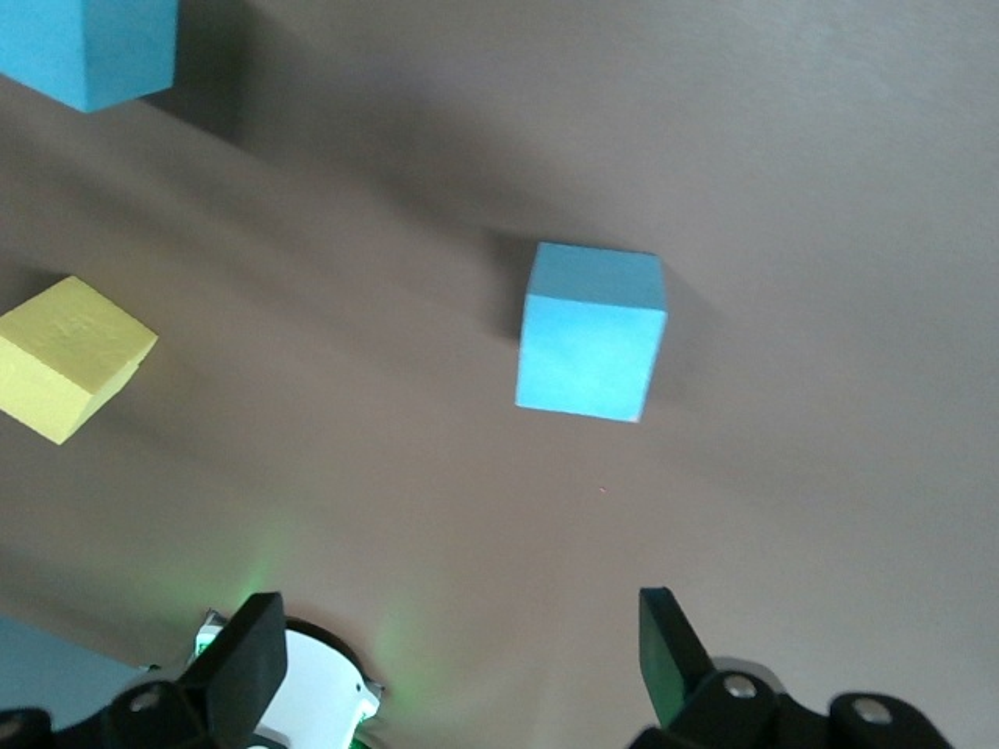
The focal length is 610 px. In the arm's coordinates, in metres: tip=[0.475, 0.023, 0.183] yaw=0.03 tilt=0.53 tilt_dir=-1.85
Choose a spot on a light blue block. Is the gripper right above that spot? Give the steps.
Light blue block: pixel (595, 308)
Spot straight below the gripper: (526, 342)
Gap right in the image ≈ 0.029 m
Gap up in the image ≈ 0.019 m
Image right, in the arm's axes = (cos(yaw), sin(yaw)) = (cos(0.03), sin(0.03)) = (1.000, 0.030)
Image up, in the arm's axes = (-sin(yaw), cos(yaw)) = (-0.030, 1.000)
Move = gap right × image right + gap up × image up = 0.029 × (1.000, 0.030) + 0.019 × (-0.030, 1.000) = (0.028, 0.020) m
Target = tip + move = (0.475, 0.023) + (0.028, 0.020) = (0.503, 0.043) m
Length of the move = √(0.028² + 0.020²) = 0.034 m
Lined up (within 0.02 m)? 0.034 ≥ 0.02, so no
